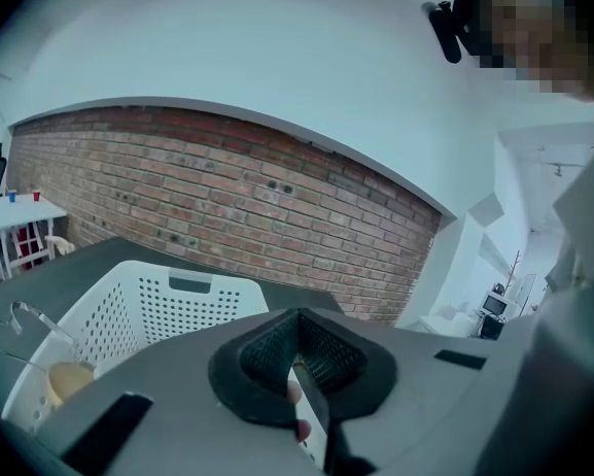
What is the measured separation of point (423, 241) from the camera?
35.05 inches

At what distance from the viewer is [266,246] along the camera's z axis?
712mm

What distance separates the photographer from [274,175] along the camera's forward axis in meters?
0.646

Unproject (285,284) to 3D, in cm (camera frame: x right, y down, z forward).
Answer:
(-5.7, 23.6, 76.7)

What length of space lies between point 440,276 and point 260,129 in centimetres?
135.4

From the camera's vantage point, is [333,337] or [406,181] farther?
[406,181]

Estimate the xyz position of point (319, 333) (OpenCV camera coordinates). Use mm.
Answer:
(13, 53, 79)

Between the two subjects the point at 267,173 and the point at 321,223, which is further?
the point at 321,223

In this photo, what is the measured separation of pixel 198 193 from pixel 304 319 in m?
0.717

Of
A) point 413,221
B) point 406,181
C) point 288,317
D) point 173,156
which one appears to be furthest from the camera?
point 413,221

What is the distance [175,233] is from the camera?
621 mm

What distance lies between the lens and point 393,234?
0.826 m

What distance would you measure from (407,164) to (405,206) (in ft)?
0.929

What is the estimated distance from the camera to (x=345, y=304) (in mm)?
876

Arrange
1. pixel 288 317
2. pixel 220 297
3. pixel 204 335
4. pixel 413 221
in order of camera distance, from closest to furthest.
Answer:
pixel 204 335, pixel 288 317, pixel 220 297, pixel 413 221

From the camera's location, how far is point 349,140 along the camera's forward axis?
533 mm

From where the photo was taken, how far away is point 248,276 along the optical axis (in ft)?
2.370

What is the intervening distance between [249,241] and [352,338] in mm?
675

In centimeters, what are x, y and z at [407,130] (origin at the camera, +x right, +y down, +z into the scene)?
(53.0, -51.2, 55.9)

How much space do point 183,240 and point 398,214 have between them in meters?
1.142

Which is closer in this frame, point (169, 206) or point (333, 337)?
point (333, 337)

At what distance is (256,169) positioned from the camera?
62.7cm

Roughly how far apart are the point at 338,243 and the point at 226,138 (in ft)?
2.357
